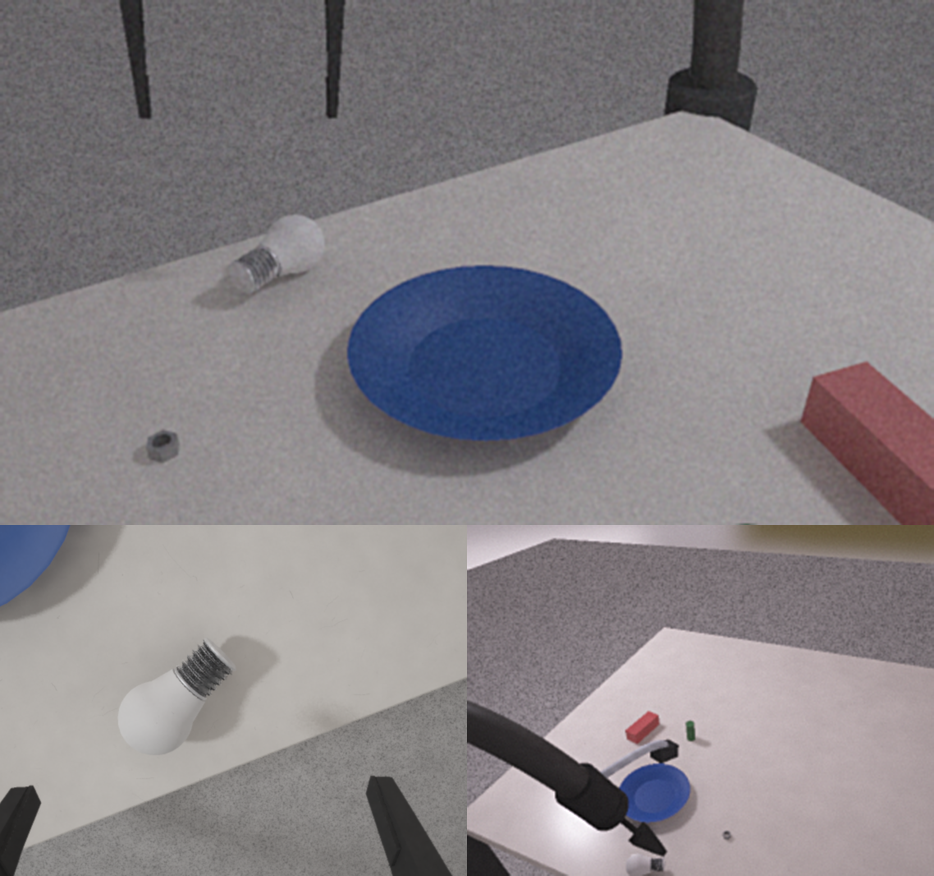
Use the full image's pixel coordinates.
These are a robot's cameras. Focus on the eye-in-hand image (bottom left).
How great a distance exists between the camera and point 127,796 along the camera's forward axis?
0.287 metres

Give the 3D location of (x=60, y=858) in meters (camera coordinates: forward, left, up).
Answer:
(1.107, 0.441, -0.401)

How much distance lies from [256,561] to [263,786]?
91.4cm

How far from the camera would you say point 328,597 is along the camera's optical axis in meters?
0.259

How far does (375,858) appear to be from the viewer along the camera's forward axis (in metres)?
1.225

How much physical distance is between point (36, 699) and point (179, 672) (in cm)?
9.2

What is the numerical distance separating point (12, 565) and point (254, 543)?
129mm

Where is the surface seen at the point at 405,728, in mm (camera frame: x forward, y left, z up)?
(1104, -440, -73)

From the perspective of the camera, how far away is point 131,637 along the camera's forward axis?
0.254m

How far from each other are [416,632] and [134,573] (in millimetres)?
177

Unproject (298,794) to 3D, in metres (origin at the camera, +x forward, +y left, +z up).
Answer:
(1.129, -0.171, -0.243)

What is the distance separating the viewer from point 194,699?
0.235 m

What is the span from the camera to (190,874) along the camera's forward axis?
116.9cm

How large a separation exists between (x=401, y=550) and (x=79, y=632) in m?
0.196

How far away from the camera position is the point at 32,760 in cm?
27.1

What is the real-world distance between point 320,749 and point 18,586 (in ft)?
3.131

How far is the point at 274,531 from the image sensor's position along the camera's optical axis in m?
0.244

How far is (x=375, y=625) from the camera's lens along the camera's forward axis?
0.269 meters
